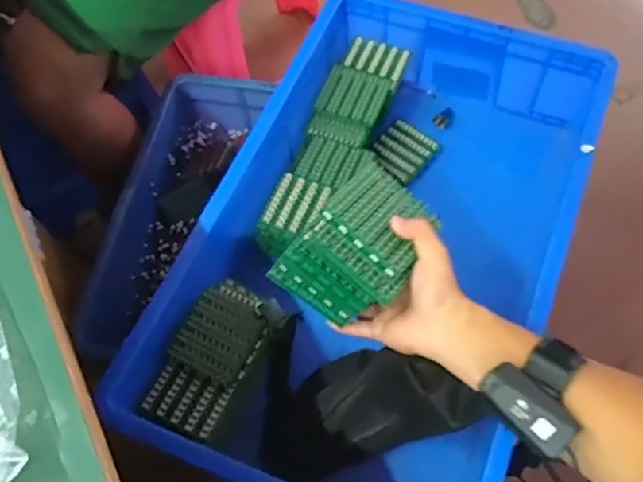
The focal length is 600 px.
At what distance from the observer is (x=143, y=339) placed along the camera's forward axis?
2.093 ft

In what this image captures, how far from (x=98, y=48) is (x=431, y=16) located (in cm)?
45.3

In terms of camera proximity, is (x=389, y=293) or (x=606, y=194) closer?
(x=389, y=293)

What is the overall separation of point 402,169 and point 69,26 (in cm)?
48.1

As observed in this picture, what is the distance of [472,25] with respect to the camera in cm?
80.3

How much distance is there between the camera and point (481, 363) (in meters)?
0.463

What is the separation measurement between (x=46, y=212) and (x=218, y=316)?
58.8cm

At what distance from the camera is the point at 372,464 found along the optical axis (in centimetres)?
67.1

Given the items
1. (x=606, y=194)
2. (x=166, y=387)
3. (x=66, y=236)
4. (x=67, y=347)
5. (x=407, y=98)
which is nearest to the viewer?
(x=67, y=347)

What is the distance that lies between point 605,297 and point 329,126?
0.907 metres

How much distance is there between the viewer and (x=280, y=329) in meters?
0.627

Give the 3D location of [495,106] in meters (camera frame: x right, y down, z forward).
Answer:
(0.258, -0.197, 0.872)

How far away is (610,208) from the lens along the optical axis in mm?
1362

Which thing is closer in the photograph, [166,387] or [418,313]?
[418,313]

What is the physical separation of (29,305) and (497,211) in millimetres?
654

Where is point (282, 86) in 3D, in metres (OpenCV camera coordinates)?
(-0.051, -0.204, 0.796)

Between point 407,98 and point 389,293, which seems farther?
point 407,98

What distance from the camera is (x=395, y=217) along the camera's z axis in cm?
51.0

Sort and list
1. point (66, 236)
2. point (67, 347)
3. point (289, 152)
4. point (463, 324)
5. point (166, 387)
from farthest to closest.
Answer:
point (66, 236)
point (289, 152)
point (166, 387)
point (463, 324)
point (67, 347)

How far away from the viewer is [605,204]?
136.3 cm

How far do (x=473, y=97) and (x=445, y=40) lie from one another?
0.095 m

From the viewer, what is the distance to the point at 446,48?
0.853m

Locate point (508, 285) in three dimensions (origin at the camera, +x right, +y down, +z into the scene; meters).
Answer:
(0.239, 0.057, 0.749)
